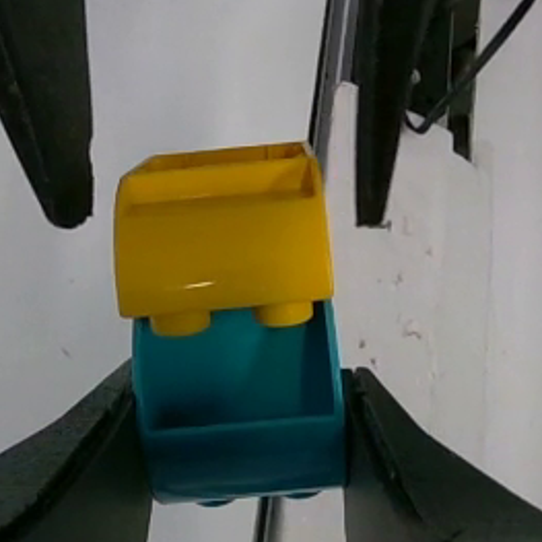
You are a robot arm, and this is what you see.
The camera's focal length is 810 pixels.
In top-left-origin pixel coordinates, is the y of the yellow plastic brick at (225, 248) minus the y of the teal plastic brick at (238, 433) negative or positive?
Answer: negative
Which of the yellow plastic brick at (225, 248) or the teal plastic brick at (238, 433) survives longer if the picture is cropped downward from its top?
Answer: the teal plastic brick
